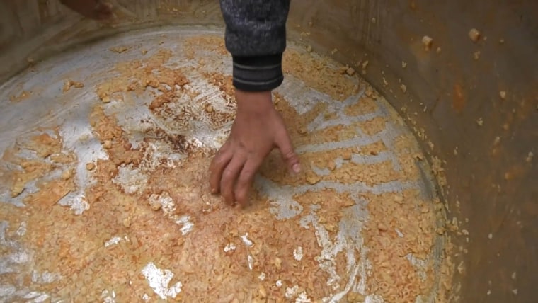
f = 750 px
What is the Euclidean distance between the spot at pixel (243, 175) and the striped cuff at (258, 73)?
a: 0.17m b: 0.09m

a

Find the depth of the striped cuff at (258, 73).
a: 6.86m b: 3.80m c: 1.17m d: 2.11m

c

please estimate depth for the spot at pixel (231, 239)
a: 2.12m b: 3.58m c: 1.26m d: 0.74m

c

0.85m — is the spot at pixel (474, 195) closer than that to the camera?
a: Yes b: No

b

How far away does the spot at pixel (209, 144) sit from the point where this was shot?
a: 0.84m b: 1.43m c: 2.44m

b

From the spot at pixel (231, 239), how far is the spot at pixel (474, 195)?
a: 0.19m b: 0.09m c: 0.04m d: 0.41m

d

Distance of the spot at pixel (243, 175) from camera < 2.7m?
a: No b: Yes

b

